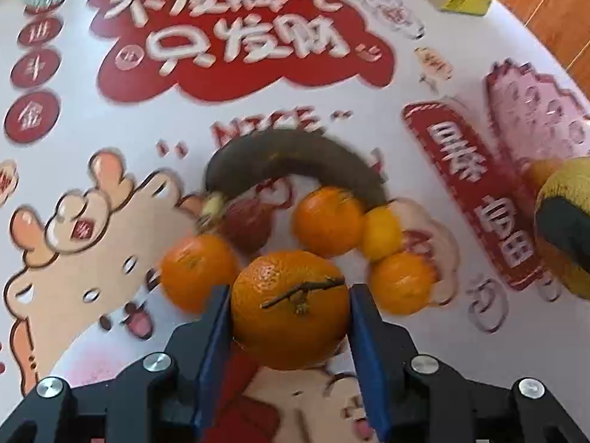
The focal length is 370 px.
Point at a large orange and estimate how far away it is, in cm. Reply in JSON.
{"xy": [298, 332], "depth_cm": 9.7}
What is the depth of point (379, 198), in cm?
25.6
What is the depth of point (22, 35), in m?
0.295
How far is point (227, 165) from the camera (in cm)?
23.9
